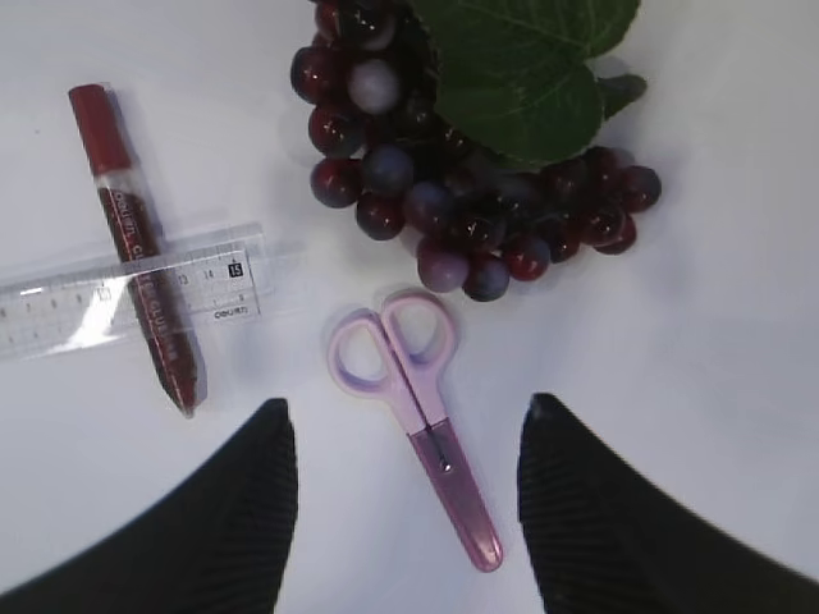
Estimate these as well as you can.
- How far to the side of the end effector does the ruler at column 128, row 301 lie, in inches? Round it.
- The lateral offset of the ruler at column 128, row 301 from the gripper fingertips is 4 inches to the left.
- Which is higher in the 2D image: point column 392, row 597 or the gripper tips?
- The gripper tips are higher in the 2D image.
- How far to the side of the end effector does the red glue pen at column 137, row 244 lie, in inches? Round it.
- The lateral offset of the red glue pen at column 137, row 244 from the gripper fingertips is 4 inches to the left.
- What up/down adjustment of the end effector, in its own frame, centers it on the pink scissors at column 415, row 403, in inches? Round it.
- The gripper's vertical error to the pink scissors at column 415, row 403, expressed in its own frame, is 3 inches down.
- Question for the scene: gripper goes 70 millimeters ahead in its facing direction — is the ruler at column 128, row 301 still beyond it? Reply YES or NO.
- YES
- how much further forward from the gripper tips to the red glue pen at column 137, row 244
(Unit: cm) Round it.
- Moving straight along its axis, the tool tip reaches the level of the red glue pen at column 137, row 244 after 12 centimeters.
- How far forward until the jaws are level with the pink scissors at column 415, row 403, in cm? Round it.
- Along the gripper's pointing direction, the pink scissors at column 415, row 403 lies ahead of the fingertips by 11 centimeters.
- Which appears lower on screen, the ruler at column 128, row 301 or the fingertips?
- In the 2D image, the fingertips appear lower than the ruler at column 128, row 301.
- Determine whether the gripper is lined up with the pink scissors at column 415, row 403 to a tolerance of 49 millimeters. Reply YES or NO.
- NO
